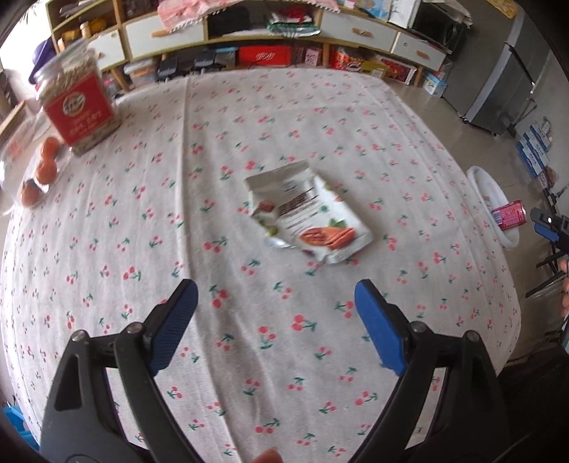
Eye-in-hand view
Please compare the cherry-print tablecloth at (142,232) and pixel (184,72) and say which is nearer to the camera.
The cherry-print tablecloth at (142,232), it seems.
What distance separates pixel (352,149) from the camera? [mm]
About 235 mm from the camera.
Which one's nearer, pixel (290,359) or the opened white snack pouch at (308,214)?
I'd say pixel (290,359).
how far apart pixel (126,64) and the cherry-print tablecloth at (142,232)
[mm]
That's roughly 1115 mm.
Are the camera and pixel (126,64) separated by more than 300 mm? Answer yes or no.
yes
From this vantage point, how far off is pixel (330,271)? [mm]
Depth: 169 mm.
Tell me the distance between the camera and pixel (324,304). [mm]
The camera is 158 mm from pixel (324,304).
The opened white snack pouch at (308,214) from pixel (324,304), distance? [mm]
Approximately 76 mm.
